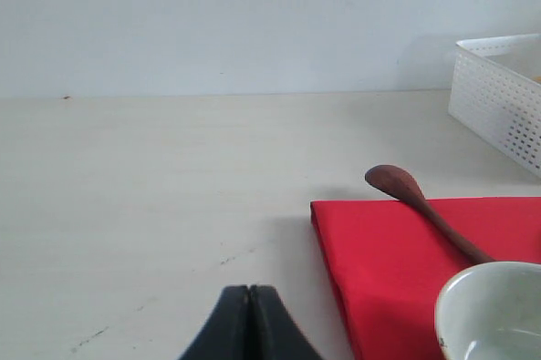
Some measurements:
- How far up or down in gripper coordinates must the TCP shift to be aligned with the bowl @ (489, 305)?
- down: 9.0 cm
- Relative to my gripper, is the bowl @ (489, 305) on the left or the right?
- right
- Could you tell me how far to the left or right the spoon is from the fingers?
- right: 13.9 cm
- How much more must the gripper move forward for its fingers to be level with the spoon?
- about 31.8 cm
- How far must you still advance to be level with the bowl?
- about 14.1 cm
